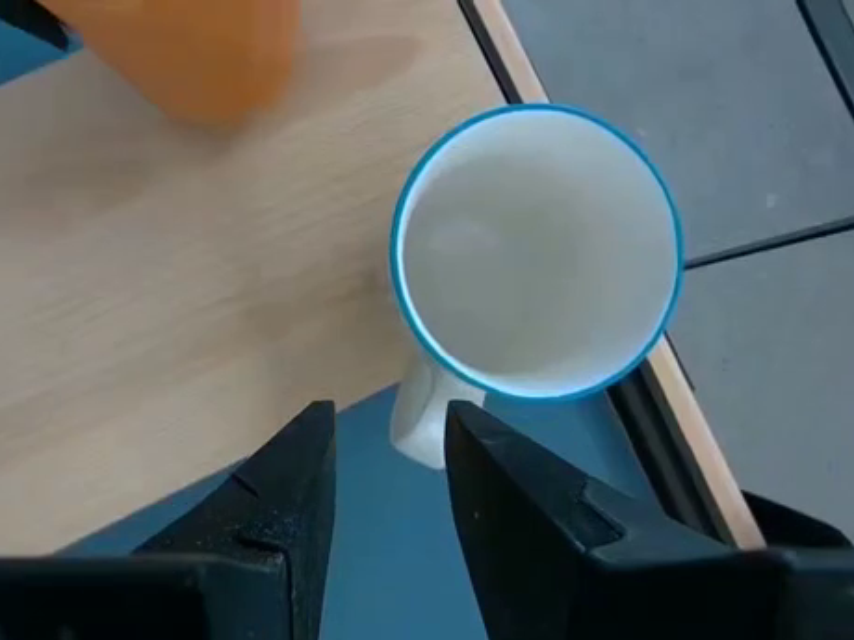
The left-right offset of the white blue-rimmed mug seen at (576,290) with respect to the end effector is 6.3 cm to the right.
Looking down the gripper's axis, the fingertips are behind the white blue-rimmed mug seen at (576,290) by 9.2 cm.
